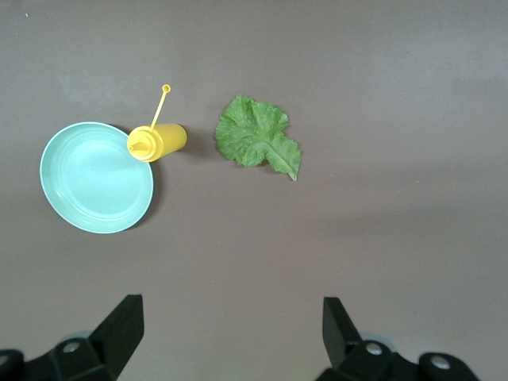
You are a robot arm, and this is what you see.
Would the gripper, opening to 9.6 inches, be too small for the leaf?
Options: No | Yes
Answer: No
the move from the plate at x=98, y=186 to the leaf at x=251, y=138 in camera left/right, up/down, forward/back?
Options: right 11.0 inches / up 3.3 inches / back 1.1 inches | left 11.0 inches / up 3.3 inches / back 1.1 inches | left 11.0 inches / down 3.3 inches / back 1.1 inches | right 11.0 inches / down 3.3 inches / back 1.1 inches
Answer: right 11.0 inches / up 3.3 inches / back 1.1 inches
